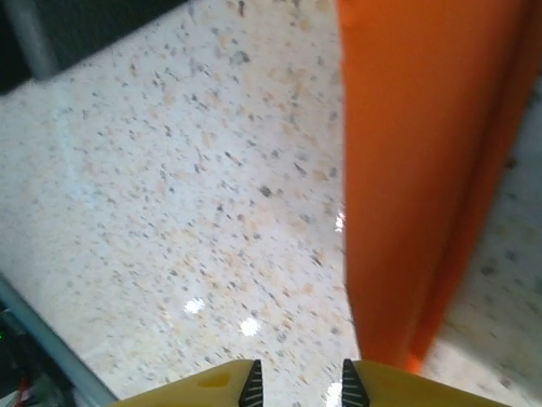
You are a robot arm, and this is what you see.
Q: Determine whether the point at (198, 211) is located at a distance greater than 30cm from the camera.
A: no
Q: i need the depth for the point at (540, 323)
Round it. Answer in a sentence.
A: The point at (540, 323) sits about 8cm away.
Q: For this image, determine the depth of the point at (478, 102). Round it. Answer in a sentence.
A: I'd estimate 7cm.
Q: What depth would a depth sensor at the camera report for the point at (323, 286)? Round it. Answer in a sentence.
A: It's roughly 12cm from the lens.
